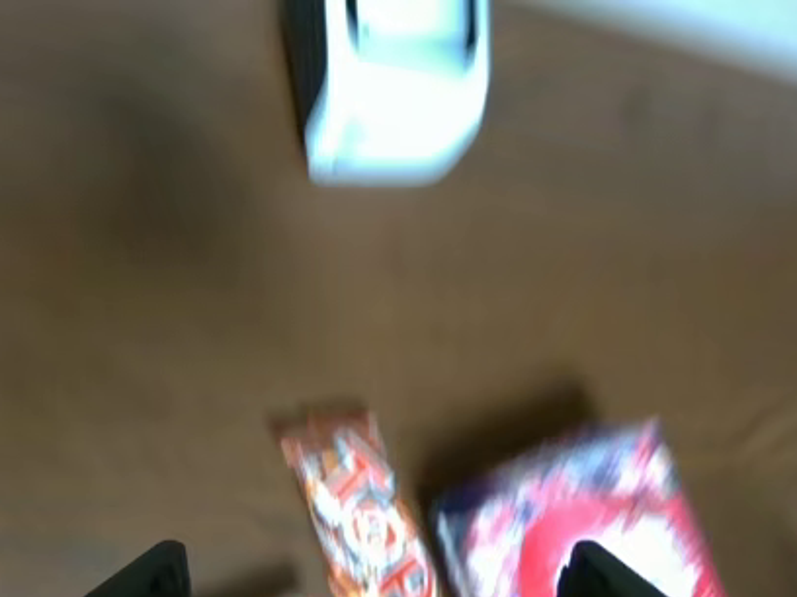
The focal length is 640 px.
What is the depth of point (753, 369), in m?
0.453
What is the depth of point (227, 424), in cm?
28.5
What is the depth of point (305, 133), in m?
0.325
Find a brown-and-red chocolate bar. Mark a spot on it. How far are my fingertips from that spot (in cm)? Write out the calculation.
Where the fingertips would meet: pixel (367, 576), depth ≈ 9.5 cm
Brown-and-red chocolate bar: pixel (383, 578), depth ≈ 28.1 cm
Forward = object depth - fingertip depth = 28.1 - 9.5 = 18.6 cm
Right of the fingertips ≈ 0.5 cm
Down from the fingertips ≈ 6.7 cm
Straight-line distance = √(forward² + right² + down²) = √(18.6² + 0.5² + 6.7²) = 19.8 cm
